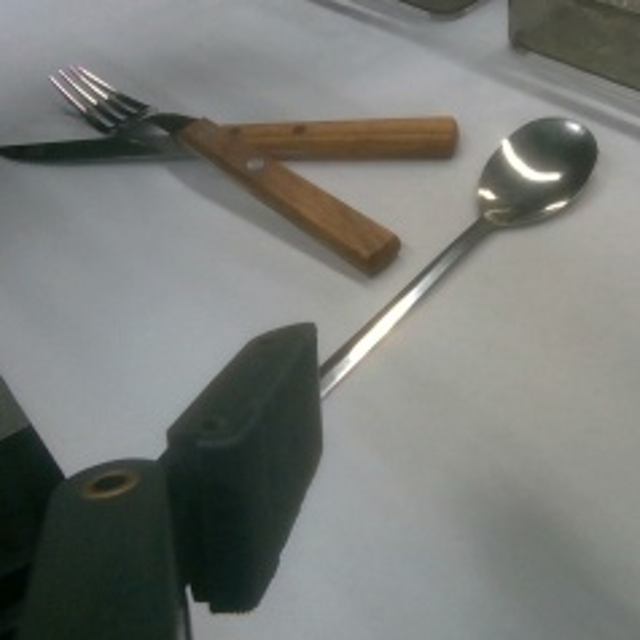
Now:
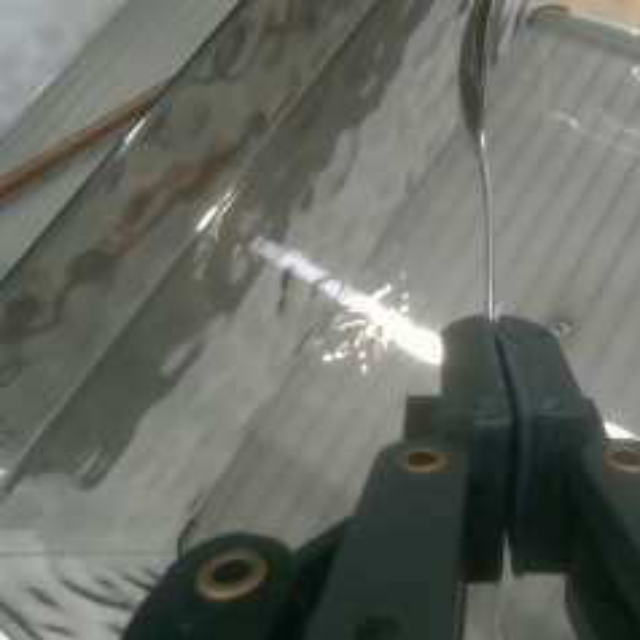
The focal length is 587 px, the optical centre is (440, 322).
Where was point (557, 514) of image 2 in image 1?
on the gripper
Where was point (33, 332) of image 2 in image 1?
out of view
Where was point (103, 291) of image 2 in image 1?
out of view
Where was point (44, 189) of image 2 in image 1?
out of view
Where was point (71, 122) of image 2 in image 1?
out of view
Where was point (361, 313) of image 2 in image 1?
out of view
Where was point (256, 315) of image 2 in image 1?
out of view
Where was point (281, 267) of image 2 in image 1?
out of view
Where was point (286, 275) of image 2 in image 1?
out of view
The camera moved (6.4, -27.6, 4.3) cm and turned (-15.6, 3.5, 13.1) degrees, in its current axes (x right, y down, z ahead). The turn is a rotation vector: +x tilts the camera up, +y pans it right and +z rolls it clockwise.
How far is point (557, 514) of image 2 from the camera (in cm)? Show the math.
Same point in image 1: it moves with the camera, so can't triangulate
Estimated depth ≈ 7.9 cm
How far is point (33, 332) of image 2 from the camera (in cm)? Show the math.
Same point in image 1: out of view, so can't triangulate
Estimated depth ≈ 15.2 cm
